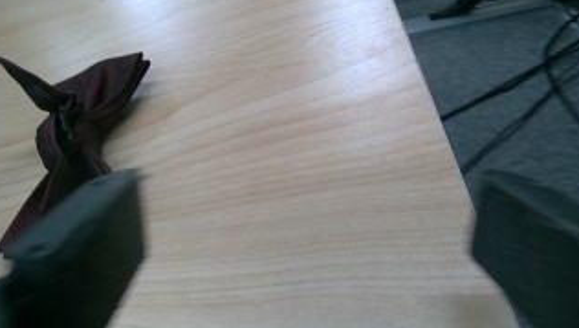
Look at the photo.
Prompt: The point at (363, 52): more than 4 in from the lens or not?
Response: Yes

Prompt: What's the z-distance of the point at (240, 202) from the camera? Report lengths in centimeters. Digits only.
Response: 15.9

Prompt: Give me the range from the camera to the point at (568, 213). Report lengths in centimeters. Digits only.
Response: 7.0

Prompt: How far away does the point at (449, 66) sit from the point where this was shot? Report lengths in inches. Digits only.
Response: 47.1

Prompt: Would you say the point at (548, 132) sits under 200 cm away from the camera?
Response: Yes

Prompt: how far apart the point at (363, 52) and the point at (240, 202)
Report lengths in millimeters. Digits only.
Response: 101

